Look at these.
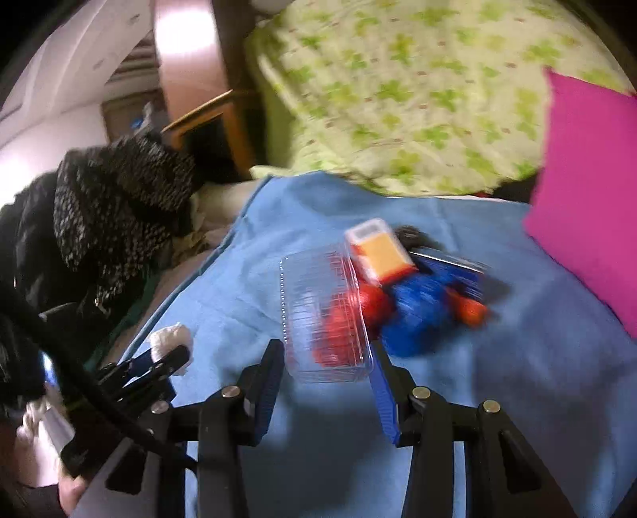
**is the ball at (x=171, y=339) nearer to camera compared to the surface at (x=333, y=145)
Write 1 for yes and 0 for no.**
1

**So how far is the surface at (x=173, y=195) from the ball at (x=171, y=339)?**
Measured point to point, the surface at (x=173, y=195) and the ball at (x=171, y=339) are 61.4 centimeters apart.

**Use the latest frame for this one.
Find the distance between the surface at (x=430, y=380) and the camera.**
The picture puts the surface at (x=430, y=380) at a depth of 21.1 centimeters.

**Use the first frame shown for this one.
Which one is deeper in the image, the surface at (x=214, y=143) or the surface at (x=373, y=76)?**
Between the surface at (x=373, y=76) and the surface at (x=214, y=143), the one lying at greater depth is the surface at (x=214, y=143).

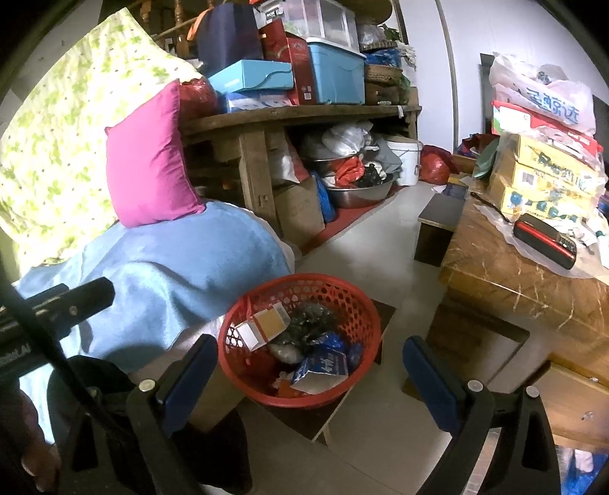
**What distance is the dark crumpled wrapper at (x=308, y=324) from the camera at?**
Seen from the camera, the dark crumpled wrapper at (x=308, y=324) lies at a depth of 36.2 centimeters.

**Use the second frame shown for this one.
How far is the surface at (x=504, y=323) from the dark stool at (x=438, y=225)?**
In the real scene, the surface at (x=504, y=323) and the dark stool at (x=438, y=225) are separated by 62.4 centimeters, point to point.

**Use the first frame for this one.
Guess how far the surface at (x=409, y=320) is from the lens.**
The surface at (x=409, y=320) has a depth from the camera of 22.6 centimeters.

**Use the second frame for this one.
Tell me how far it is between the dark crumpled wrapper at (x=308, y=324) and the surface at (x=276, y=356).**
From the dark crumpled wrapper at (x=308, y=324) to the surface at (x=276, y=356) it is 7.3 centimeters.

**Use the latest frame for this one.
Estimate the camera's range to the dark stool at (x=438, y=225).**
The dark stool at (x=438, y=225) appears at a camera distance of 78.4 centimeters.

